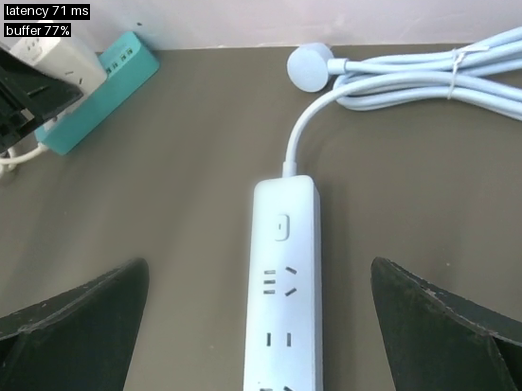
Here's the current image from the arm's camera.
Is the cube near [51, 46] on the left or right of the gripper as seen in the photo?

left

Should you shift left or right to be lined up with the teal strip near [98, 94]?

left

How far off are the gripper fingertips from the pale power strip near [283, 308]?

approx. 8.5 cm

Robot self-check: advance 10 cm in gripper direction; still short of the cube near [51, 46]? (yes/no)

yes

